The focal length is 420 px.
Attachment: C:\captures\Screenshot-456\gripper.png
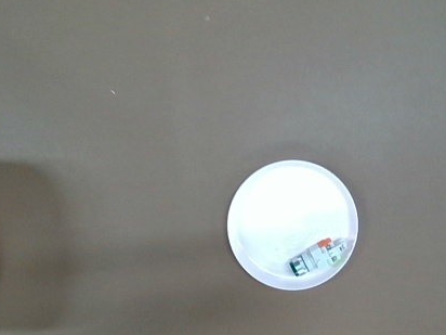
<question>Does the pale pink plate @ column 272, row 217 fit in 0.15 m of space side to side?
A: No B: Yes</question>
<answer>A: No</answer>
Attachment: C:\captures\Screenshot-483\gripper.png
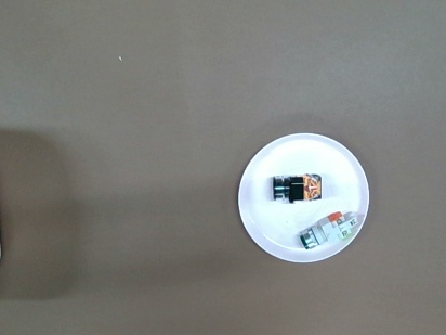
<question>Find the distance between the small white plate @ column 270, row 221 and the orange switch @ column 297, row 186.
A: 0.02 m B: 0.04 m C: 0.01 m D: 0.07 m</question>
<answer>D: 0.07 m</answer>
